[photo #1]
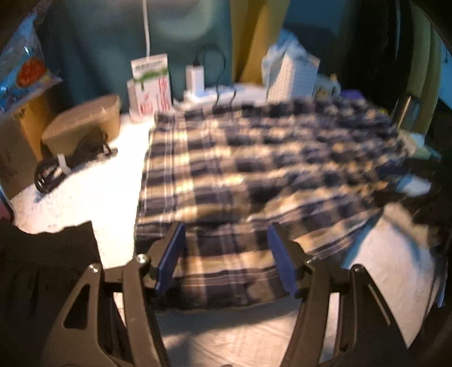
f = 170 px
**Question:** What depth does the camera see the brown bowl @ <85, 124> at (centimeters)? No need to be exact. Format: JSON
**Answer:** {"value_cm": 19}

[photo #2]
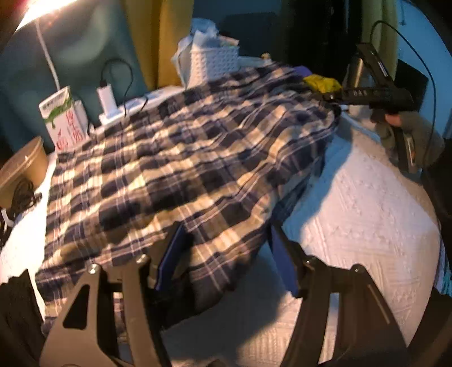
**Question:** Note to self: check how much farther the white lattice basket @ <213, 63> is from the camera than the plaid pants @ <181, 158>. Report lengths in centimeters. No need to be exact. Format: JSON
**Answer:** {"value_cm": 11}

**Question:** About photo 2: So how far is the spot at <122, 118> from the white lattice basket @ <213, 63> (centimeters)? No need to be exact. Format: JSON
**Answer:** {"value_cm": 20}

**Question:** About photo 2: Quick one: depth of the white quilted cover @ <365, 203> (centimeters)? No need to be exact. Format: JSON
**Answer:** {"value_cm": 16}

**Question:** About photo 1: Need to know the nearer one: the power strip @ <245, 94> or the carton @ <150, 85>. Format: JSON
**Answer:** {"value": "carton"}

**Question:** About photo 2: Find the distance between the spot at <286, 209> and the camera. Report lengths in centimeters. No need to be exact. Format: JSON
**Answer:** {"value_cm": 15}

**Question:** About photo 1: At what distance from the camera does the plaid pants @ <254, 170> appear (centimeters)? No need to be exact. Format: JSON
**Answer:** {"value_cm": 19}

